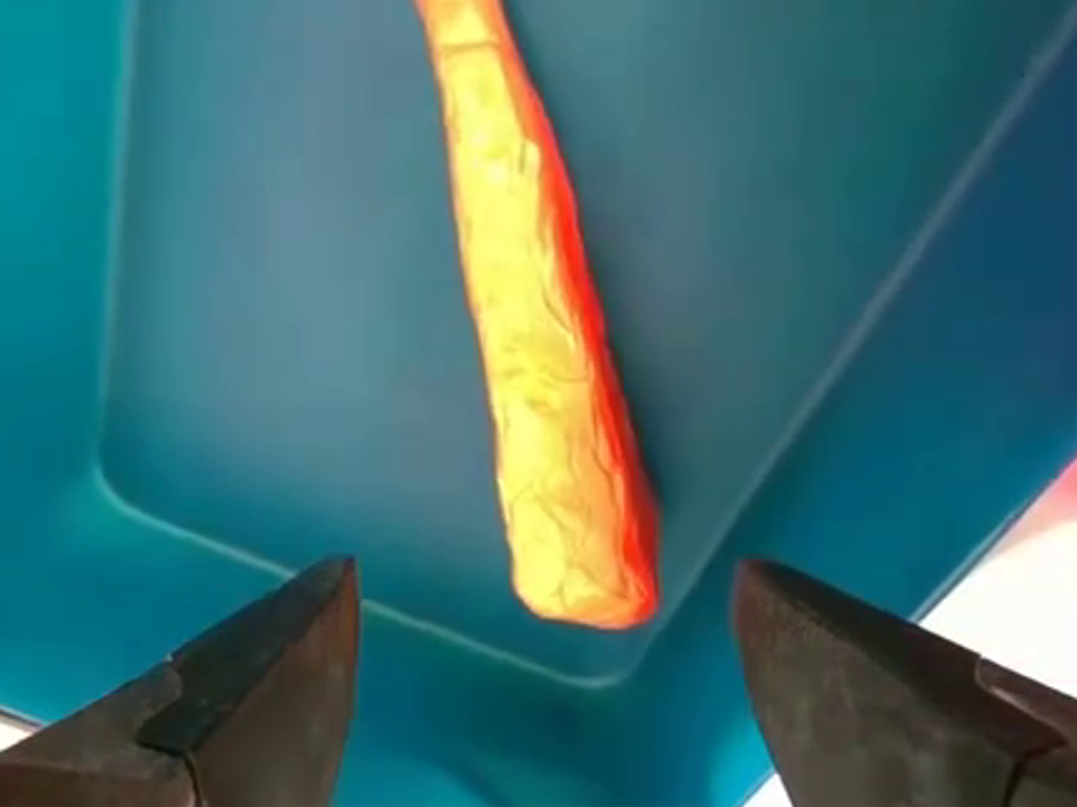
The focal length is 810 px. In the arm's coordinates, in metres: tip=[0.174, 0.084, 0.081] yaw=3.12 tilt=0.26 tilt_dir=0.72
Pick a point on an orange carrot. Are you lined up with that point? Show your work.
Orange carrot: at (572, 477)
Where the gripper would land: (585, 391)
Error right in the image ~ -0.002 m
Error up in the image ~ -0.018 m
Image right, in the arm's axes = (cos(yaw), sin(yaw)) = (cos(3.12), sin(3.12)) = (-1.000, 0.022)
Image up, in the arm's axes = (-sin(yaw), cos(yaw)) = (-0.022, -1.000)
Move = error right * image right + error up * image up = -0.002 * (-1.000, 0.022) + (-0.018) * (-0.022, -1.000) = (0.002, 0.018) m
Goal = tip + move = (0.174, 0.084) + (0.002, 0.018) = (0.176, 0.102) m
Distance to move = sqrt(0.002**2 + 0.018**2) = 0.018 m
Lined up (within 0.02 m)? 0.018 < 0.02, so yes
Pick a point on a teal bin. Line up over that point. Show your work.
Teal bin: at (922, 189)
Where the gripper would land: (585, 391)
Error right in the image ~ 0.062 m
Error up in the image ~ 0.037 m
Image right, in the arm's axes = (cos(yaw), sin(yaw)) = (cos(3.12), sin(3.12)) = (-1.000, 0.022)
Image up, in the arm's axes = (-sin(yaw), cos(yaw)) = (-0.022, -1.000)
Move = error right * image right + error up * image up = 0.062 * (-1.000, 0.022) + 0.037 * (-0.022, -1.000) = (-0.063, -0.036) m
Goal = tip + move = (0.174, 0.084) + (-0.063, -0.036) = (0.111, 0.048) m
Distance to move = sqrt((-0.063)**2 + (-0.036)**2) = 0.073 m
Lined up already (within 0.02 m)? 0.073 >= 0.02, so no
